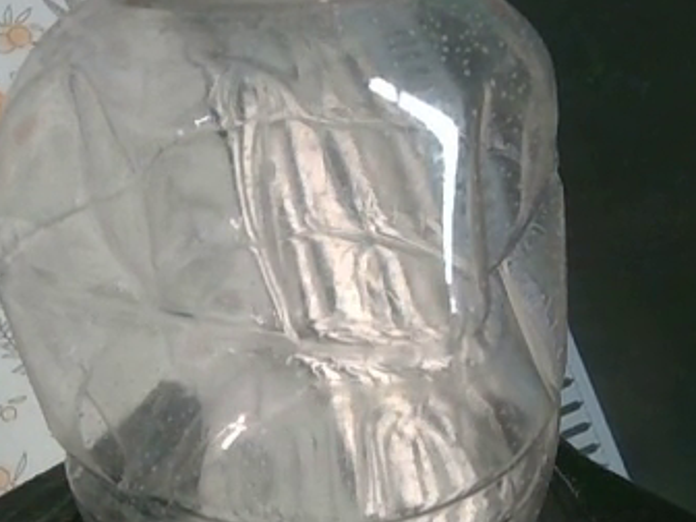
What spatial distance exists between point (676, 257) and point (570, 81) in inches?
4.39

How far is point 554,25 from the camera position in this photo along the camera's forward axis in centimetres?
46.0

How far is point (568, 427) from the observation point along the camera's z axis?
39.5 cm

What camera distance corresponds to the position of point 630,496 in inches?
3.64

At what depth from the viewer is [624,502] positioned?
9.1 cm

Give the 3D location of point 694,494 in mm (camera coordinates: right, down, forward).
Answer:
(174, 117, 403)

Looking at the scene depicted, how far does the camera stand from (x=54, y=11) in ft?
1.267

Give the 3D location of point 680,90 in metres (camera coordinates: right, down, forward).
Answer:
(0.190, -0.097, 0.470)

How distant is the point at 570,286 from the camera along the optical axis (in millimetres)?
417

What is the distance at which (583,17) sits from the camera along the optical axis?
1.531 feet

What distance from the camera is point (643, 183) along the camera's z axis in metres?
0.446

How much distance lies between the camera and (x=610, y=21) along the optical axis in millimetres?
471

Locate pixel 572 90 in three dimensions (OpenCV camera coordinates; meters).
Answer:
(0.123, -0.093, 0.451)
